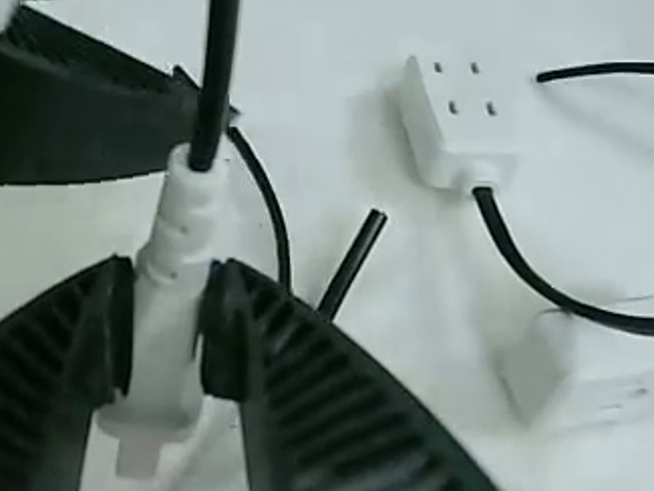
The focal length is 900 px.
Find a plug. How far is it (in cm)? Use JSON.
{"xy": [453, 107], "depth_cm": 27.6}
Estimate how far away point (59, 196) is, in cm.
27.7
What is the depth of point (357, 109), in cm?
30.9
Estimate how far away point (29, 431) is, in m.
0.096
